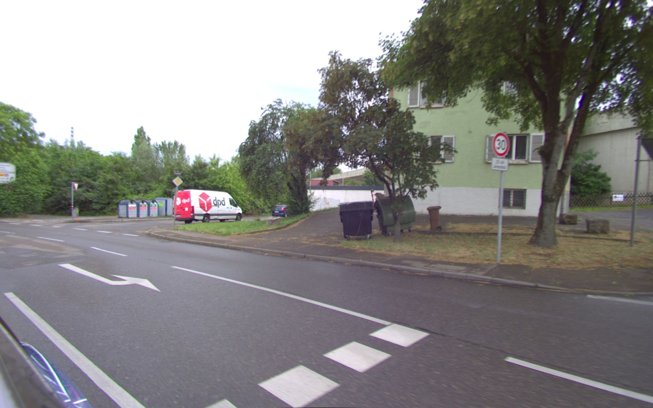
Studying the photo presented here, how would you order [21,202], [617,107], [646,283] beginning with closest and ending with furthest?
[646,283]
[617,107]
[21,202]

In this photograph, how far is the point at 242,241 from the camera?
1407 cm

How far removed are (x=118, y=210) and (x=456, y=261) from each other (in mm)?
39343

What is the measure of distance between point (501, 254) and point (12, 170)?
3897 centimetres

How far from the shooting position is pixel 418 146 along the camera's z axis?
10601mm

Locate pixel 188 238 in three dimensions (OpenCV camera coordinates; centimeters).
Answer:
(-613, 161, 1565)

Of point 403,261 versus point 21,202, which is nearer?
point 403,261

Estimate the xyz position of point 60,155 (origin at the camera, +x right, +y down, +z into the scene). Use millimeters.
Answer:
(-34023, -5970, 44256)

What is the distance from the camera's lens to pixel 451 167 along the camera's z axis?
17405 mm

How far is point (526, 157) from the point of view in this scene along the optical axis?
1968cm

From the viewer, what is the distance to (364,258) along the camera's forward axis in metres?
9.55

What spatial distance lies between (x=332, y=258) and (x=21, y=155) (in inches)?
1439

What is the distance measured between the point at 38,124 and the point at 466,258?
4120 cm

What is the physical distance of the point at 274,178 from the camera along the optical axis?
1872 cm

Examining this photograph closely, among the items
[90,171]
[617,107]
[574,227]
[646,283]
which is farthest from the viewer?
[90,171]

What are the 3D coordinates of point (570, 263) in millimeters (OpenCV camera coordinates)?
(5768, 1369, 7866)

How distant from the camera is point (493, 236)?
11.2 m

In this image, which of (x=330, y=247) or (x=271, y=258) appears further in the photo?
(x=330, y=247)

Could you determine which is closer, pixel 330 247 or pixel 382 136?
pixel 382 136

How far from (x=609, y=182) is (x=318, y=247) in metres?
27.7

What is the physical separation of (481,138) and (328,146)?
10236mm

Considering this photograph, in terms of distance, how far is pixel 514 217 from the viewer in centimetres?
1632

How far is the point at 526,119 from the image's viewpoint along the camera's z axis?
16.2 meters
